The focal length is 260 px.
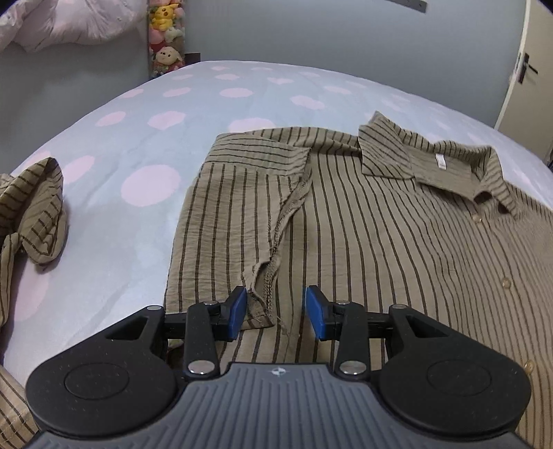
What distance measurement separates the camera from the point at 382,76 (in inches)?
50.94

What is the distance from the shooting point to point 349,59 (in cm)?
128.5

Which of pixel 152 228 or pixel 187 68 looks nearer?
pixel 152 228

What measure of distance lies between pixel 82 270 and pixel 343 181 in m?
0.272

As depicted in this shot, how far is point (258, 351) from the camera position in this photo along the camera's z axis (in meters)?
0.141

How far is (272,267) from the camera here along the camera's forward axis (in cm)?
18.7

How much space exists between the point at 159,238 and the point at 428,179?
311 millimetres

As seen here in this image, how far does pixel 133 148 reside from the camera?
303 mm

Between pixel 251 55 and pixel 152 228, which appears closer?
pixel 152 228

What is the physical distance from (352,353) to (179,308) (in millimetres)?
124

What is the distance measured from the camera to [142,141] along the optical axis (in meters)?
0.316

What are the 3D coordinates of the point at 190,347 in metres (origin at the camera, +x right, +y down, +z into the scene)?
(-0.025, 0.034, 0.068)

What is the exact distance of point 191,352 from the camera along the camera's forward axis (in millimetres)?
66

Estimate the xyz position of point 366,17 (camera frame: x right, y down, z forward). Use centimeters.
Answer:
(52.9, -127.8, 107.2)

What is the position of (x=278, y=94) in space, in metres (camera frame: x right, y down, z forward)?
(0.002, -0.284, 0.483)

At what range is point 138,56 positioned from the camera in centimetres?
120.1

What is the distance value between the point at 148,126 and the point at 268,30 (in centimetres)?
142.6

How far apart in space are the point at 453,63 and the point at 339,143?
160.1 centimetres

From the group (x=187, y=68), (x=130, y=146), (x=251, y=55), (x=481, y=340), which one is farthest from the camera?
(x=251, y=55)

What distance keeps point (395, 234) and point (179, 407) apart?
0.733 ft

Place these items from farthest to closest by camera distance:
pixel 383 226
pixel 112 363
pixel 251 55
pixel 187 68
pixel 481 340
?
pixel 251 55 > pixel 187 68 > pixel 383 226 > pixel 481 340 > pixel 112 363

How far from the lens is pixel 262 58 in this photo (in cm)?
139.1
